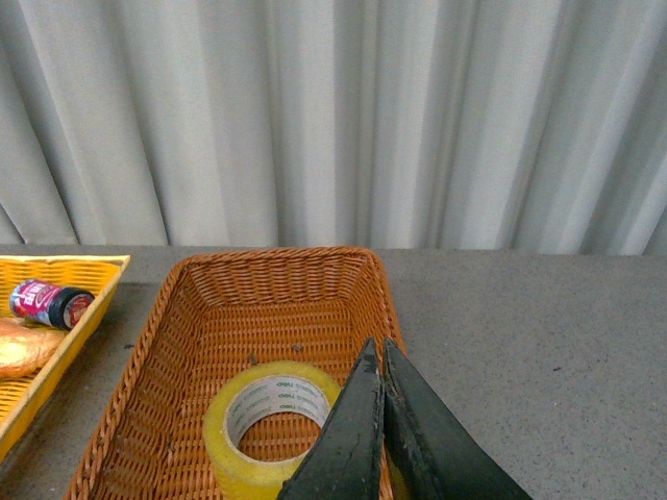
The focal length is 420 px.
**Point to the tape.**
(268, 424)

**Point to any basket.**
(156, 343)

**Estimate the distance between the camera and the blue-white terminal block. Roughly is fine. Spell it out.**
not in view

